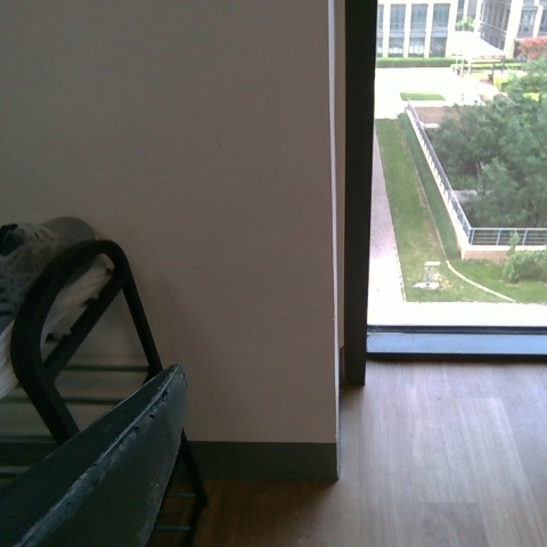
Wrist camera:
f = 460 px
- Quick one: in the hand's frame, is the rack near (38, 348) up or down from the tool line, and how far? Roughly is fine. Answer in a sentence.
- In the end effector's frame, the vertical correction needed to align with the rack near (38, 348) is 18 centimetres down.
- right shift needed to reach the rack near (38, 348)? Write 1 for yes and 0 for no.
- 0
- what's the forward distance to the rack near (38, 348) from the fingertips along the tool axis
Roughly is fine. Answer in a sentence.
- The axial distance from the jaws to the rack near (38, 348) is 24 centimetres.
